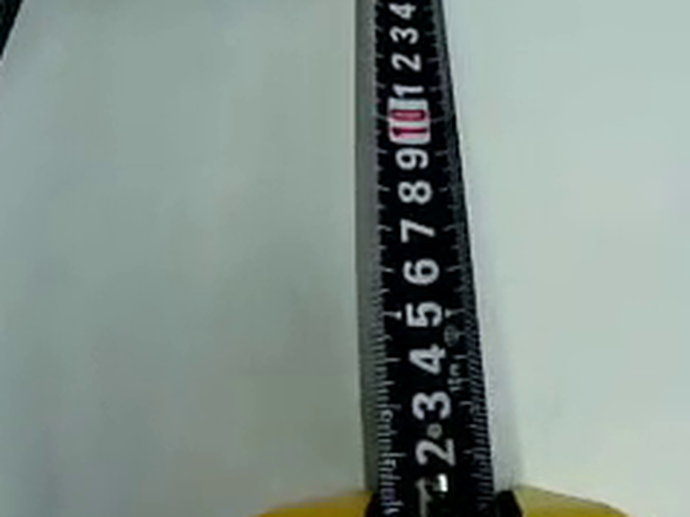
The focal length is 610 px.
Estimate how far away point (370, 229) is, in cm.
14.0
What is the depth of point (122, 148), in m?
0.17
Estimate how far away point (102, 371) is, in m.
0.14
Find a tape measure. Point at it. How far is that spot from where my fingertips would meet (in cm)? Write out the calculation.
Where the fingertips would meet: pixel (442, 484), depth ≈ 12.5 cm
Tape measure: pixel (422, 362), depth ≈ 12.2 cm
Forward = object depth - fingertip depth = 12.2 - 12.5 = -0.3 cm
Right of the fingertips ≈ -0.4 cm
Down from the fingertips ≈ -3.0 cm
Distance = √(forward² + right² + down²) = √((-0.3)² + (-0.4)² + (-3.0)²) = 3.0 cm
